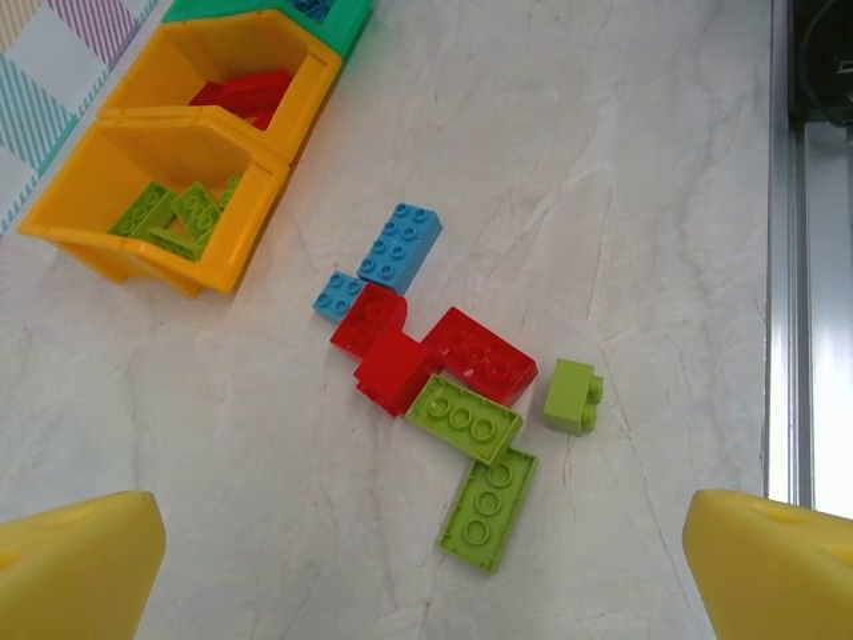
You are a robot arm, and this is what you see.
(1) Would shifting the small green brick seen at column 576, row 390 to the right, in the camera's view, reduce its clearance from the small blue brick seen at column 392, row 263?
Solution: No.
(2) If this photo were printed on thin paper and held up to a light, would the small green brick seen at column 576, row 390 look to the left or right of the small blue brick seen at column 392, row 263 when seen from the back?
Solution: Left.
